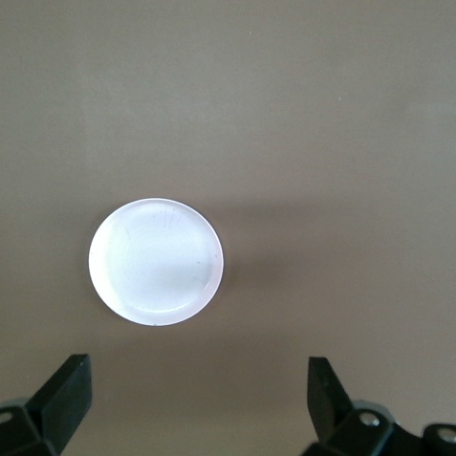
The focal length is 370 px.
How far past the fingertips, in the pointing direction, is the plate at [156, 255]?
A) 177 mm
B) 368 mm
B) 368 mm

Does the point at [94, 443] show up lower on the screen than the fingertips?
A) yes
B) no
A) yes

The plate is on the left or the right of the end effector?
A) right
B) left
B) left

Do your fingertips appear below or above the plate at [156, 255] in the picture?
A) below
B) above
A) below

